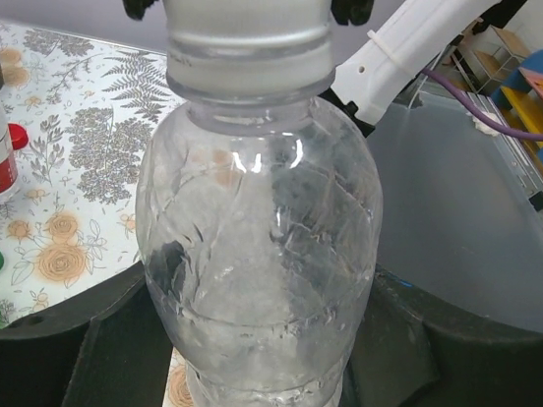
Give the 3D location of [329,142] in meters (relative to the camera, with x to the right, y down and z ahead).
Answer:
(0.011, -0.012, 0.074)

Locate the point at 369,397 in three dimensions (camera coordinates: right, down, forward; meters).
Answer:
(0.027, 0.053, 0.106)

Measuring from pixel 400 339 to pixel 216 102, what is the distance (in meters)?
0.061

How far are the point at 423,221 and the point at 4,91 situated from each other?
594mm

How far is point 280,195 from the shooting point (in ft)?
0.227

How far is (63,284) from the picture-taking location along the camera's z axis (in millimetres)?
360

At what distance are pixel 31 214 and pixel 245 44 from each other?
16.16 inches

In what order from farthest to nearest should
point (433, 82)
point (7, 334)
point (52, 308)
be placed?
point (433, 82) → point (52, 308) → point (7, 334)

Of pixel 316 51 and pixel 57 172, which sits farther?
pixel 57 172

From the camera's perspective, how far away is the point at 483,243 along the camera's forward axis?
0.600 meters

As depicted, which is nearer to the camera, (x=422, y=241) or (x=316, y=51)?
(x=316, y=51)

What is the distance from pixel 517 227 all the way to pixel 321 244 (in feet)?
2.323

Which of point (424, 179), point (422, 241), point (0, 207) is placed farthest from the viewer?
point (424, 179)

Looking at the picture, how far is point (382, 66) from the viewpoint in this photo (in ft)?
1.267

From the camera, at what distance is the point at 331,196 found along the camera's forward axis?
7.4 cm

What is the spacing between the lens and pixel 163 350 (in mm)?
118

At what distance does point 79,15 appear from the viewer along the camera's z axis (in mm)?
590

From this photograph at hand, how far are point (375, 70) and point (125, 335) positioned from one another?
37.1 centimetres

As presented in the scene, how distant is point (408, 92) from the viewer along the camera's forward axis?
743 millimetres

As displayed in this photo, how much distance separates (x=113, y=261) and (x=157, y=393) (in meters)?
0.303

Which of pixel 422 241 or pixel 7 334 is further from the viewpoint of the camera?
pixel 422 241

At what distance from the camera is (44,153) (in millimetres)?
435

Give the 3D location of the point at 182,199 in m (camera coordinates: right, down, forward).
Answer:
(-0.017, -0.001, 0.074)
